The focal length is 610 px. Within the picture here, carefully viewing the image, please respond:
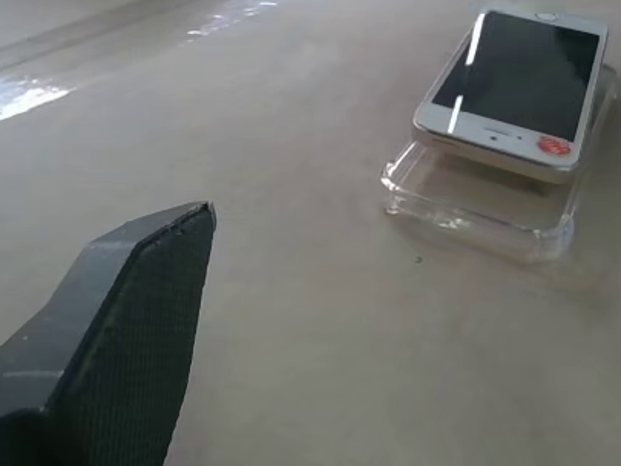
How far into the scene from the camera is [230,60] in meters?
0.264

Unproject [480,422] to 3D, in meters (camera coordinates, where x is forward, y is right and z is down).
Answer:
(0.137, 0.039, 0.043)

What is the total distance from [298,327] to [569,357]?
69 mm

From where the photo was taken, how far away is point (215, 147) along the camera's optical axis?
0.218 m

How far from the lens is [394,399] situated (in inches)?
5.58

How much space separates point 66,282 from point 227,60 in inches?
8.21

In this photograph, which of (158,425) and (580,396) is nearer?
(158,425)

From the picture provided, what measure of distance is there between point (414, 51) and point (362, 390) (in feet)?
0.587

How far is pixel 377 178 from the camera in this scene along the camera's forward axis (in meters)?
0.205

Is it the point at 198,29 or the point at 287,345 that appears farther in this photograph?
the point at 198,29

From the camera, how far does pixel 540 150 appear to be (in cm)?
19.0

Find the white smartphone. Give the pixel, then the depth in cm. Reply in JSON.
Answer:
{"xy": [512, 91], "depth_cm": 21.4}

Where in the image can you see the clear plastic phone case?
(488, 201)

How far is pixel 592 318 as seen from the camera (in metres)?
0.157

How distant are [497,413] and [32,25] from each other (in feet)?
0.885

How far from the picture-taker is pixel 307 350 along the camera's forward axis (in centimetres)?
15.3

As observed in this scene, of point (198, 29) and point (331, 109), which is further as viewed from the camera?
point (198, 29)

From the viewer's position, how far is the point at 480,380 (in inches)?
5.71

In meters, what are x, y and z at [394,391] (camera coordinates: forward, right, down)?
(0.144, 0.020, 0.037)
